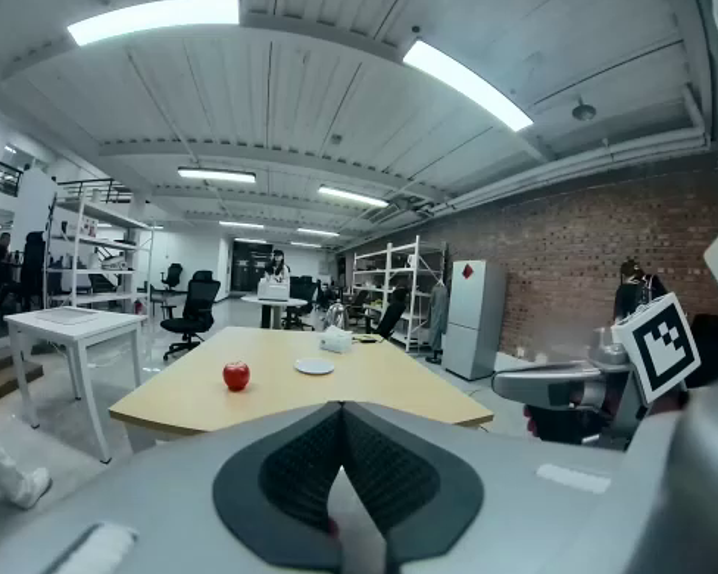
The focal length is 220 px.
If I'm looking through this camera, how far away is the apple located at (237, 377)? About 53.2 centimeters.
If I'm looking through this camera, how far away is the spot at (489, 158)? About 254.4 centimeters.
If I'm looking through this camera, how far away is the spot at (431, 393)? About 67.0 centimeters.
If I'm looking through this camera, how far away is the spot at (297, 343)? About 109.6 centimeters.
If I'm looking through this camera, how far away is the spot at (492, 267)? About 258.3 centimeters.
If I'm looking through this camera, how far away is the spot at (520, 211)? About 263.3 centimeters.
